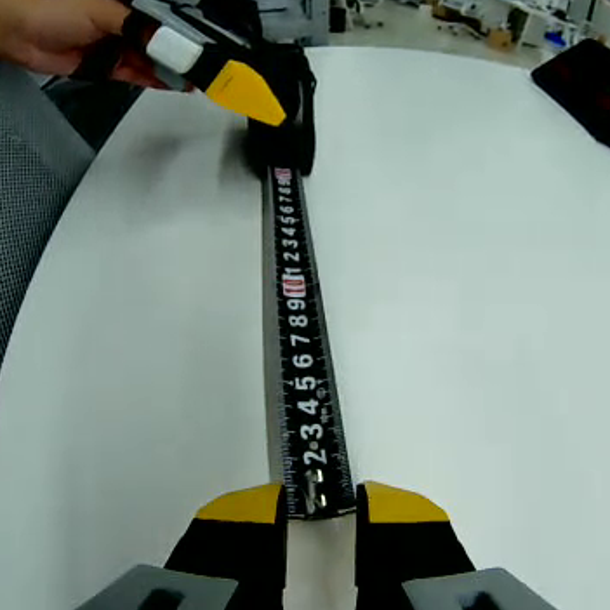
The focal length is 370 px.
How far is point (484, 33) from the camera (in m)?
3.10
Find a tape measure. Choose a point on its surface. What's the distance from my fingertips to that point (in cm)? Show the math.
Where the fingertips would meet: pixel (334, 468), depth ≈ 12.5 cm
Tape measure: pixel (308, 411), depth ≈ 13.0 cm
Forward = object depth − fingertip depth = 13.0 − 12.5 = 0.5 cm
Right of the fingertips ≈ -0.9 cm
Down from the fingertips ≈ -2.2 cm
Total distance = √(forward² + right² + down²) = √(0.5² + (-0.9)² + (-2.2)²) = 2.4 cm
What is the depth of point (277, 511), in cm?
8.5
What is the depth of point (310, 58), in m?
0.43
